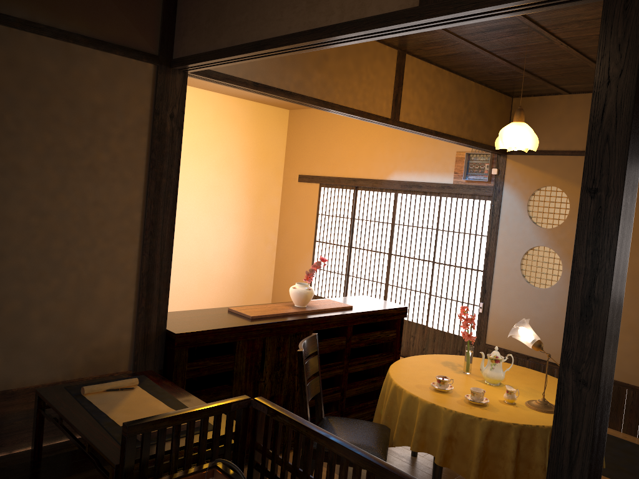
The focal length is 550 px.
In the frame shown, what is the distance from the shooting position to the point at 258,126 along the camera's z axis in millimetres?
7893

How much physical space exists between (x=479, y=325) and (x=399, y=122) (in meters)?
2.61

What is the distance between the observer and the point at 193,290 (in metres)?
7.43

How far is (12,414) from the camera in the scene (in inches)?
105

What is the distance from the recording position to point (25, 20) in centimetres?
252

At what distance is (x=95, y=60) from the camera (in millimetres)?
2772

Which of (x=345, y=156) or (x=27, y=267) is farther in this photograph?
(x=345, y=156)

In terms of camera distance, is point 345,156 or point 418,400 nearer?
point 418,400

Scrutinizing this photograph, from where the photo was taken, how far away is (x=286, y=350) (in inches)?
148

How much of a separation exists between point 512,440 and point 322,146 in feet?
17.5

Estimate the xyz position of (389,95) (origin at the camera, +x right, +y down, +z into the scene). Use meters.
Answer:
(0.55, -1.01, 4.37)

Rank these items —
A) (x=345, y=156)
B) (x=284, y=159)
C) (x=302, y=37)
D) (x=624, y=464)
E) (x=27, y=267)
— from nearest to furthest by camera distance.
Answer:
(x=302, y=37), (x=27, y=267), (x=624, y=464), (x=345, y=156), (x=284, y=159)

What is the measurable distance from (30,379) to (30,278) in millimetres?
502

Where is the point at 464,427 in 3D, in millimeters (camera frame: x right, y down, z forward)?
(806, 1135, 3075)

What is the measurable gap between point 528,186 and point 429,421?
10.5ft

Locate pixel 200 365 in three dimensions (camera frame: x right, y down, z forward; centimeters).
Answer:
(-70, 84, 328)

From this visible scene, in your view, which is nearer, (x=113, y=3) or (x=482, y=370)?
(x=113, y=3)

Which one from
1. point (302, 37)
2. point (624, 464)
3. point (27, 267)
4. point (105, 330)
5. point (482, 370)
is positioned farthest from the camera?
point (624, 464)

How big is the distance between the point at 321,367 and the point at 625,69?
3.08m

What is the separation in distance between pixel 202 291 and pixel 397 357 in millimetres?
3662

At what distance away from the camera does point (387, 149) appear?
22.6ft

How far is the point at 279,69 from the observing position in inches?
141

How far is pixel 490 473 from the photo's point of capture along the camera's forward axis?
9.94ft
